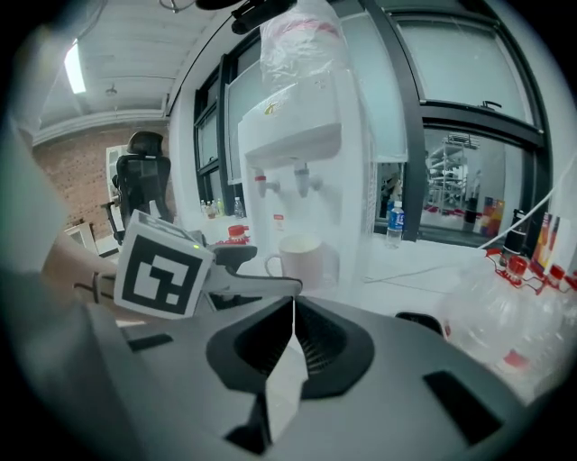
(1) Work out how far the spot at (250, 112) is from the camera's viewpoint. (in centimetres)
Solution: About 25.0 centimetres from the camera.
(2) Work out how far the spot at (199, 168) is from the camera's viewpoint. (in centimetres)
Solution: About 175.7 centimetres from the camera.
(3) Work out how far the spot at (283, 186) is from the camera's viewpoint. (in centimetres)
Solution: About 29.6 centimetres from the camera.
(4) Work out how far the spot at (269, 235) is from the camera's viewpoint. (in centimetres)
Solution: About 36.7 centimetres from the camera.
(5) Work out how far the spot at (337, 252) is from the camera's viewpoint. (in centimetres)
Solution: About 25.3 centimetres from the camera.
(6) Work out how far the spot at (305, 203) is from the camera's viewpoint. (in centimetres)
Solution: About 27.4 centimetres from the camera.
